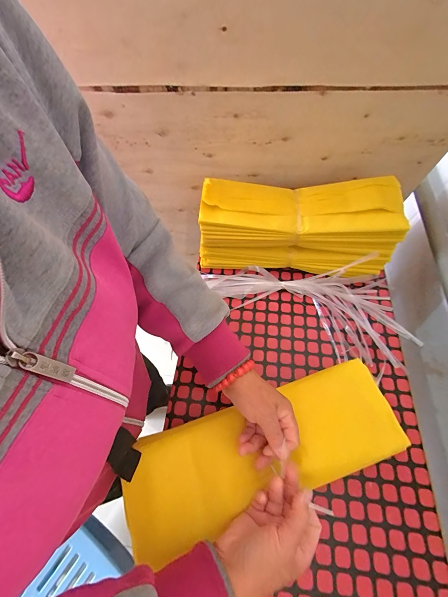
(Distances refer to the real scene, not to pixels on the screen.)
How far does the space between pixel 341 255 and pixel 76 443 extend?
511 mm

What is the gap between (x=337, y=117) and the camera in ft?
1.48

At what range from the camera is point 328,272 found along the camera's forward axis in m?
0.54

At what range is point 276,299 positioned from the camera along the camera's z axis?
0.54 m

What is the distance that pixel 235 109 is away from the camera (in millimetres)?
441

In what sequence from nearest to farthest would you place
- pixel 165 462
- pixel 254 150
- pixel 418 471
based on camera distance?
pixel 165 462 → pixel 418 471 → pixel 254 150

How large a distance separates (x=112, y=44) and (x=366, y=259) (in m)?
0.54

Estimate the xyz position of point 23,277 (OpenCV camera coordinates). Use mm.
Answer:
(-120, -12, 158)

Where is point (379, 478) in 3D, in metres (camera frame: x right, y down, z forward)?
(0.233, 0.270, 0.395)

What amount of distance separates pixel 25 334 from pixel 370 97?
22.59 inches

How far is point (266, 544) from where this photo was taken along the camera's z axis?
9.81 inches

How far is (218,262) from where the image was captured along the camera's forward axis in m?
0.55

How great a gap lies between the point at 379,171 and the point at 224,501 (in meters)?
0.68

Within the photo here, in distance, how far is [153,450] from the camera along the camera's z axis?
1.124ft

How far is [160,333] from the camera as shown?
1.141 feet

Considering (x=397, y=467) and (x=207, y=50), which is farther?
(x=397, y=467)

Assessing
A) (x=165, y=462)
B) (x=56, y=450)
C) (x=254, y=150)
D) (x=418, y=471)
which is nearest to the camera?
(x=56, y=450)

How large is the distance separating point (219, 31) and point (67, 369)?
0.43 meters

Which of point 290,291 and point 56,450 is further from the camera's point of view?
point 290,291

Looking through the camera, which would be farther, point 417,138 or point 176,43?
point 417,138

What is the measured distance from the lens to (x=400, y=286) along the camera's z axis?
2.419 feet

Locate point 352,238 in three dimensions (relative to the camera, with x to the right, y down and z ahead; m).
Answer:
(0.235, -0.111, 0.484)

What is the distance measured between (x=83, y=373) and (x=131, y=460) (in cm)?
19.4
